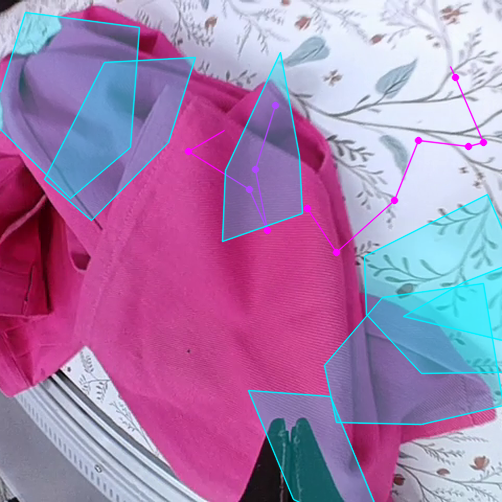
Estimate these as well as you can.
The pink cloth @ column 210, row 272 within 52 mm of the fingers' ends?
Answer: No.
